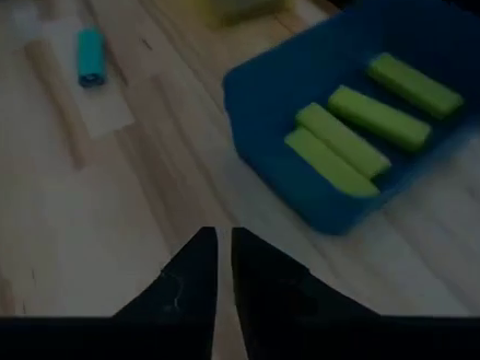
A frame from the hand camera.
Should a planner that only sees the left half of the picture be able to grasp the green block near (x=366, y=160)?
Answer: no
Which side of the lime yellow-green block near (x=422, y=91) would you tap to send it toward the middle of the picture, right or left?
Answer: right
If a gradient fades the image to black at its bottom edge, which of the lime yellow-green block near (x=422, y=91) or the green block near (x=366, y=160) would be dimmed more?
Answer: the green block
